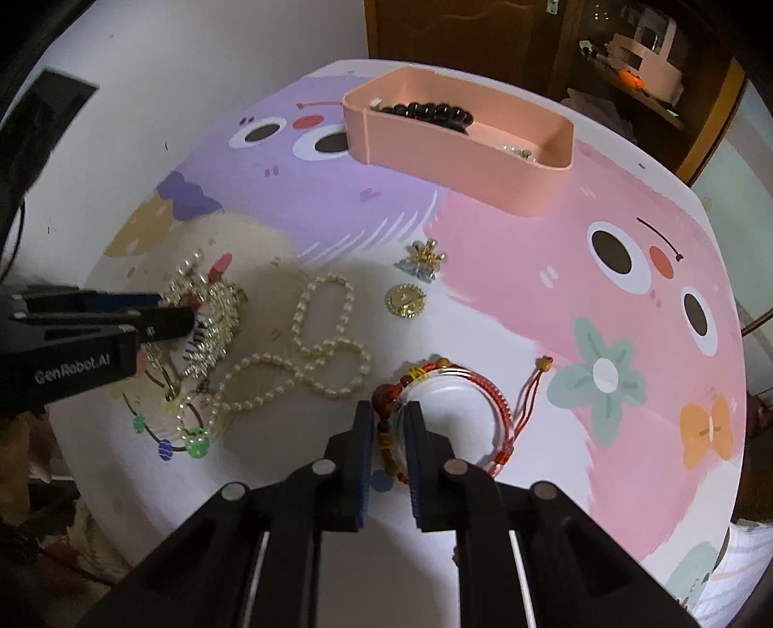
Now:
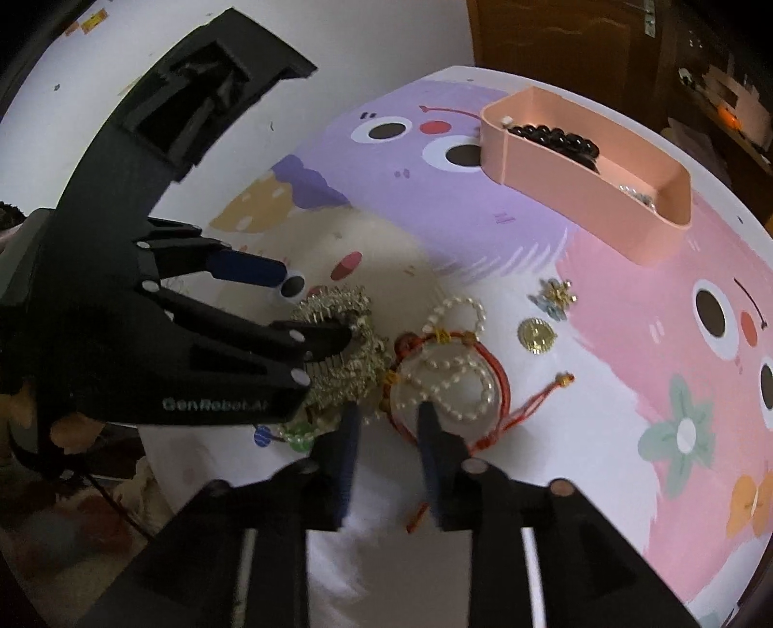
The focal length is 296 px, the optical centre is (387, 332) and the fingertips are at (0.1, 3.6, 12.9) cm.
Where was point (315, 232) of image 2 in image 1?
[191, 242]
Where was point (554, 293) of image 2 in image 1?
[419, 255]
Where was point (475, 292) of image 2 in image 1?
[340, 270]
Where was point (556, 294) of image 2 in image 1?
[422, 256]
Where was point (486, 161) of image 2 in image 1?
[352, 144]
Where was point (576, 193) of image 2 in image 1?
[445, 159]
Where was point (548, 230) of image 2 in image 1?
[415, 198]
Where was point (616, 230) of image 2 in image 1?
[491, 186]
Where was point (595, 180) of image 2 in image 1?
[464, 142]
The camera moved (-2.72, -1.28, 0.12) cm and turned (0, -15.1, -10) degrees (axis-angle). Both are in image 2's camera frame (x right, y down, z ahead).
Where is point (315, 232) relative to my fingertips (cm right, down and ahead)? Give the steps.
Same point in image 1: (191, 242)
Lens distortion: too large to triangulate
Depth ≈ 21.0 cm
Right of the camera ≈ -5.4 cm
Down from the camera ≈ -7.6 cm
Offset = (right, down, depth) - fingertips = (-5.4, -7.6, 21.0) - (0.1, 3.6, 12.9) = (-5.5, -11.2, 8.1) cm
Between the fingers? no
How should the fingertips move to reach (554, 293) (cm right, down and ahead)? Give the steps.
Same point in image 1: (419, 255)
Lens distortion: too large to triangulate
Depth ≈ 14.1 cm
Right of the camera ≈ 9.1 cm
Down from the camera ≈ -2.1 cm
Offset = (right, down, depth) - fingertips = (9.1, -2.1, 14.1) - (0.1, 3.6, 12.9) = (9.0, -5.7, 1.2) cm
Between the fingers? no
